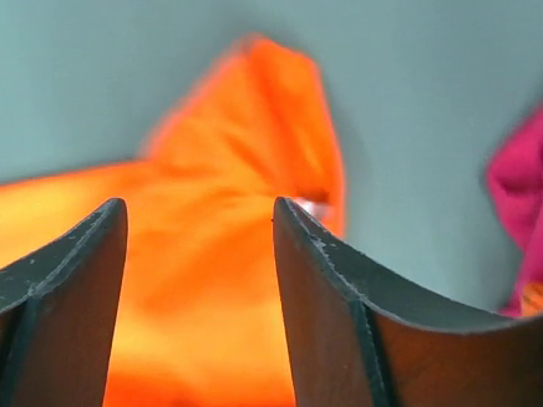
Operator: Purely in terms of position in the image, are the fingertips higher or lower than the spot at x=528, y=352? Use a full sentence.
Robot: The fingertips are higher in the image.
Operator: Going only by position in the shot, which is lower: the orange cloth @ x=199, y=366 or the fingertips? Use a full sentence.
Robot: The orange cloth @ x=199, y=366 is lower in the shot.
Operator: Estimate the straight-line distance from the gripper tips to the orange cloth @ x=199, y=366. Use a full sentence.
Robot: From the end effector fingertips to the orange cloth @ x=199, y=366 it is 7.1 inches.
